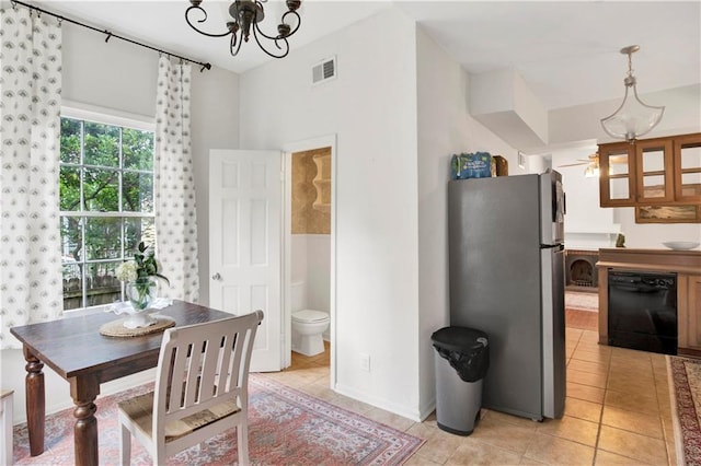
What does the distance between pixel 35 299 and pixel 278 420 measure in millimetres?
1912

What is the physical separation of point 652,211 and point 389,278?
4.50m

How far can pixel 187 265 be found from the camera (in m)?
3.48

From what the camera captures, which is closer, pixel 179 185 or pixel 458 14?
pixel 458 14

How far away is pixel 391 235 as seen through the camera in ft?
9.16

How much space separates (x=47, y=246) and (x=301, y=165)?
2.57m

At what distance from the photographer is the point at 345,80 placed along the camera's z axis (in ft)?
10.0

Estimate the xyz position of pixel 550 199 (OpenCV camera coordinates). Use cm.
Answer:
(136, -23, 256)

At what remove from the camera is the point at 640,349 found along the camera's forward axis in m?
4.09

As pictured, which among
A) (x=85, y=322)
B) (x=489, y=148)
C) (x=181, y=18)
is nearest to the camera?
(x=85, y=322)

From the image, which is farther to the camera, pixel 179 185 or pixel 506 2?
pixel 179 185

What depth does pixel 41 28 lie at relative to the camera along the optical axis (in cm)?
267

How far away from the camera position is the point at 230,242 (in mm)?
3504

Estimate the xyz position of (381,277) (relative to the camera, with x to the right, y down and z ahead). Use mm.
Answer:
(236, 336, 2842)

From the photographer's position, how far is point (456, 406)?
2459mm

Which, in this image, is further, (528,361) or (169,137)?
(169,137)

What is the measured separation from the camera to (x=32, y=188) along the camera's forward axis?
262 centimetres

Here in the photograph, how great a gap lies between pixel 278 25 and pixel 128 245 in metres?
2.42

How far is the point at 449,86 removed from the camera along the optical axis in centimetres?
317

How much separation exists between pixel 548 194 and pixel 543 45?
1378 mm

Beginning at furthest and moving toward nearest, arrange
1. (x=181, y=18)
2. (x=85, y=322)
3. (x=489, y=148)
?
(x=489, y=148) > (x=181, y=18) > (x=85, y=322)

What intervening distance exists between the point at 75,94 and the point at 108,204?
87cm

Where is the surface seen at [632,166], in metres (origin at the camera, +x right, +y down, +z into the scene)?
(3.37, -0.79, 4.49)
